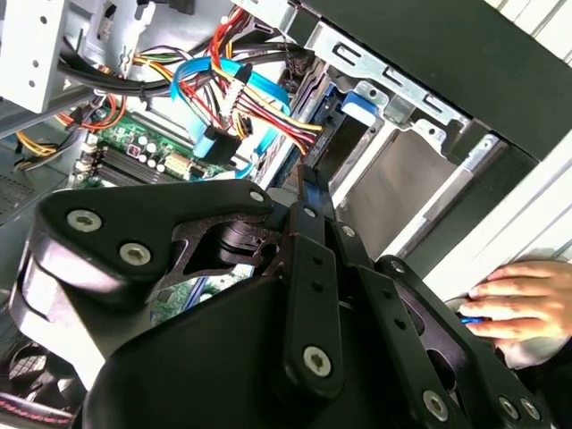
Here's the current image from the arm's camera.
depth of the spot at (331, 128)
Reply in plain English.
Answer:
17.4 cm.
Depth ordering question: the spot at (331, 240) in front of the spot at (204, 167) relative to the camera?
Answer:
Yes.
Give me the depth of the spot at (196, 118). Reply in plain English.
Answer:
Looks like 13.6 cm.
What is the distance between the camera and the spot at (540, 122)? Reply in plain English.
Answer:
Estimated at 15.7 cm.
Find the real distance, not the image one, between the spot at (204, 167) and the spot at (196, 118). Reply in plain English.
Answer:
Roughly 21.1 cm in a straight line.
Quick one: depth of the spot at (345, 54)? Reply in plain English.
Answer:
It's roughly 15.0 cm from the lens.
